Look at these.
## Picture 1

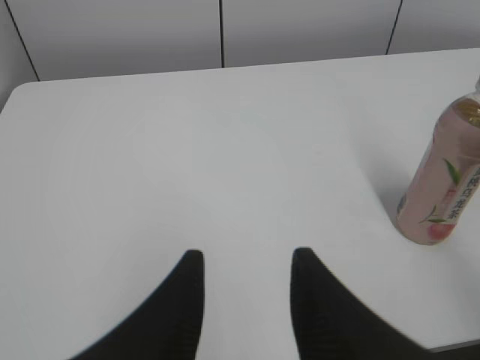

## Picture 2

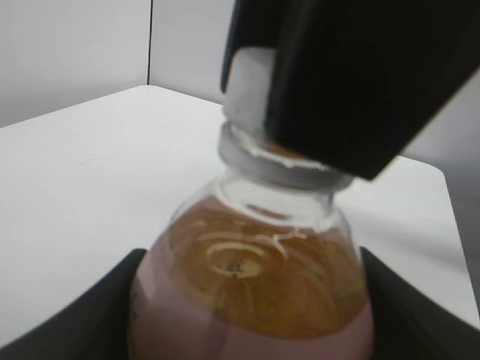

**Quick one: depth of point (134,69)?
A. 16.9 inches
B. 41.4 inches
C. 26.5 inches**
C

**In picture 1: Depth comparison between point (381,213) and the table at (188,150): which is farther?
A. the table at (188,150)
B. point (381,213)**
A

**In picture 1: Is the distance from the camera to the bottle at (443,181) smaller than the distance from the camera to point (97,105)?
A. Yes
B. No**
A

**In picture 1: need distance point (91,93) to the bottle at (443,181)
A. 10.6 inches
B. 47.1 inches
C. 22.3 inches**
C

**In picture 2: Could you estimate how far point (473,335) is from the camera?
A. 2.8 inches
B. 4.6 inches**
A

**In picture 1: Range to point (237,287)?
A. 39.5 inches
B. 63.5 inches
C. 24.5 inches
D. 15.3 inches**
D

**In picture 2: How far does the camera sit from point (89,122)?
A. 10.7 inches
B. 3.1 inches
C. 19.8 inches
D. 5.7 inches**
C

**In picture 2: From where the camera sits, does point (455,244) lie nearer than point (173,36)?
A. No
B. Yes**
B

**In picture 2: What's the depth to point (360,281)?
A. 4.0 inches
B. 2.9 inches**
A

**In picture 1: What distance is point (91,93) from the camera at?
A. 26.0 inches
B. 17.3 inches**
A

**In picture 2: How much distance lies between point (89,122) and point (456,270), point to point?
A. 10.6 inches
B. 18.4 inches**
B

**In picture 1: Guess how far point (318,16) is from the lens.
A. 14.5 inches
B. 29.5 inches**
B

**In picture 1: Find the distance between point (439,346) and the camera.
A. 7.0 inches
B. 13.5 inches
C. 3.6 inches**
B

